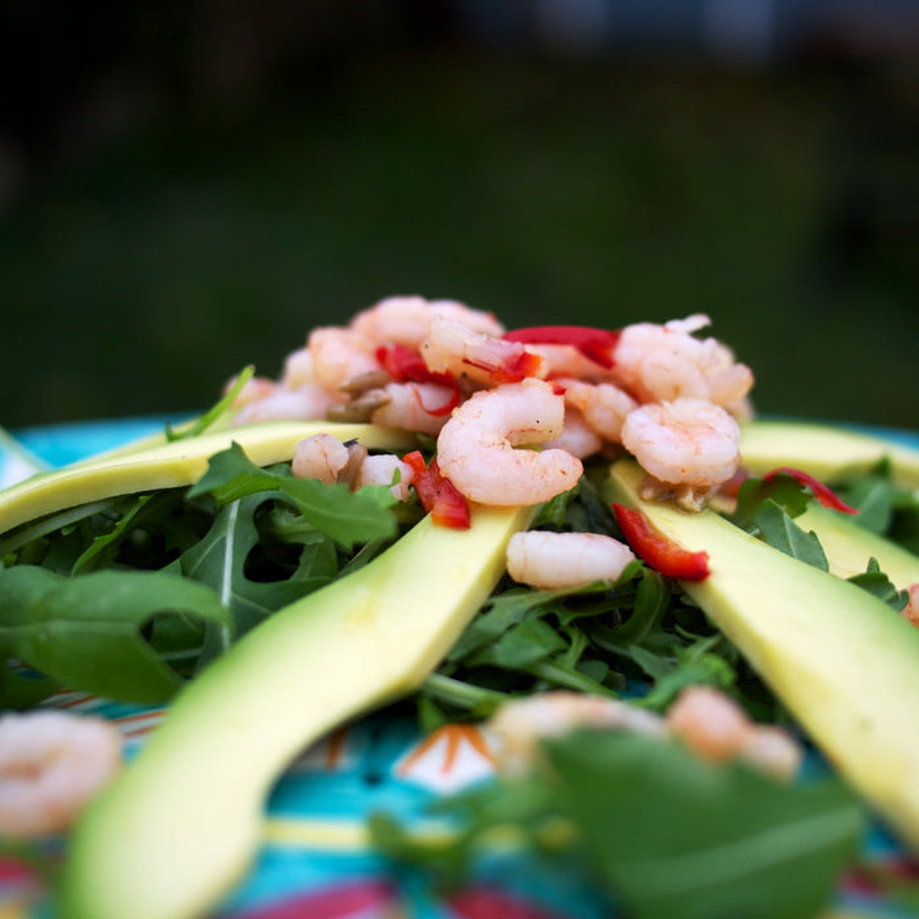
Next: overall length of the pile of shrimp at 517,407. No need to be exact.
98 millimeters
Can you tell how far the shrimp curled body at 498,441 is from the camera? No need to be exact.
323 millimeters
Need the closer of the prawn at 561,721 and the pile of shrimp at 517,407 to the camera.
the prawn
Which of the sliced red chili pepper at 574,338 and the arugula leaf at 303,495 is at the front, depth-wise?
the arugula leaf
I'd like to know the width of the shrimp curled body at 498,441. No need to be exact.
26 millimeters
